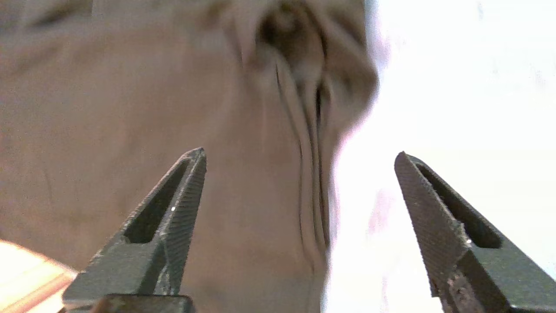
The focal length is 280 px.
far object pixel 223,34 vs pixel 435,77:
pixel 223,34
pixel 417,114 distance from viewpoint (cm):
13.9
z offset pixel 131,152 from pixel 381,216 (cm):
3.5
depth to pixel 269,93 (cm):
15.7
